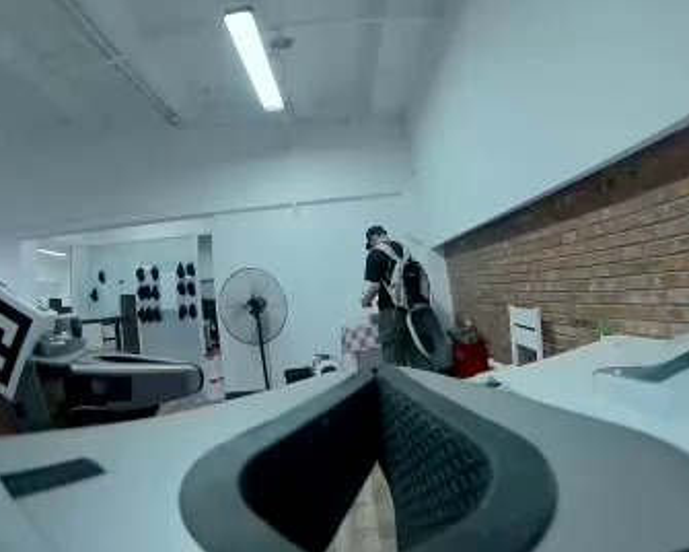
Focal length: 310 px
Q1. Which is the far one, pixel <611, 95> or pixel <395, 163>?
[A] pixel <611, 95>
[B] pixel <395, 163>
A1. B

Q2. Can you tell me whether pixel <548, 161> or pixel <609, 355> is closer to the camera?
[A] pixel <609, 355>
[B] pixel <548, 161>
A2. A

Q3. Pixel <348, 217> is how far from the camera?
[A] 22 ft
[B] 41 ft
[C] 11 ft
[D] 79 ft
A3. C

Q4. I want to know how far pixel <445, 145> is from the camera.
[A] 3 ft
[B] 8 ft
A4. B

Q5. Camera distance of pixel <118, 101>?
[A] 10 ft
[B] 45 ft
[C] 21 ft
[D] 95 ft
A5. A

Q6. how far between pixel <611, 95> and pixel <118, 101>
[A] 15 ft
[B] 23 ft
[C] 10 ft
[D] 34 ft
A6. A

